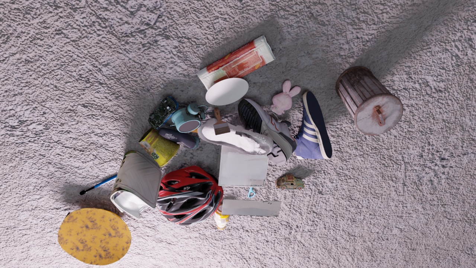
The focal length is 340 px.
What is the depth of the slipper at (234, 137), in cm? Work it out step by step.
Edge pixels: (199, 126), (271, 150)
True size across the line of sight ≈ 23.3 cm
Size in pixels = √((271 - 199)² + (150 - 126)²) = 76 px
Distance from the camera = focal length × true size / size in pixels = 340 × 23.3 / 76 = 104.2 cm
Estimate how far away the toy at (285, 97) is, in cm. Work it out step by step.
Edge pixels: (290, 81), (271, 111)
True size across the line of sight ≈ 11.0 cm
Size in pixels = √((290 - 271)² + (111 - 81)²) = 36 px
Distance from the camera = focal length × true size / size in pixels = 340 × 11.0 / 36 = 103.9 cm
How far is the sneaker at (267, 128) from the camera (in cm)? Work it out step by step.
Edge pixels: (243, 98), (288, 159)
True size across the line of sight ≈ 24.1 cm
Size in pixels = √((288 - 243)² + (159 - 98)²) = 76 px
Distance from the camera = focal length × true size / size in pixels = 340 × 24.1 / 76 = 107.8 cm
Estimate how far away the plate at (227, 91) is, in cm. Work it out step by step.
Edge pixels: (205, 99), (248, 83)
True size across the line of sight ≈ 13.7 cm
Size in pixels = √((248 - 205)² + (99 - 83)²) = 46 px
Distance from the camera = focal length × true size / size in pixels = 340 × 13.7 / 46 = 101.3 cm
